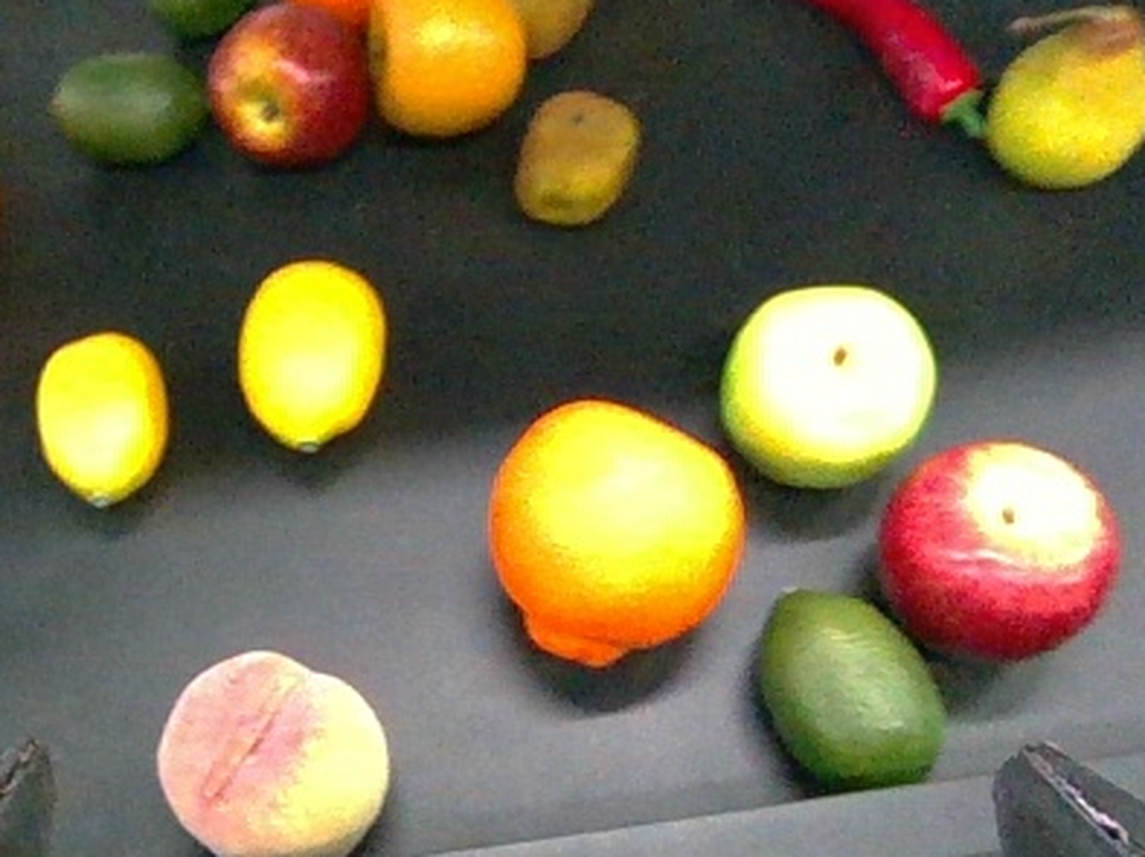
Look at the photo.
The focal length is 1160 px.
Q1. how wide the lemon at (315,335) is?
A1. roughly 0.063m

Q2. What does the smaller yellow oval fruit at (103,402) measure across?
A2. roughly 0.055m

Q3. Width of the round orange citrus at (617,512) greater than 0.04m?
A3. yep

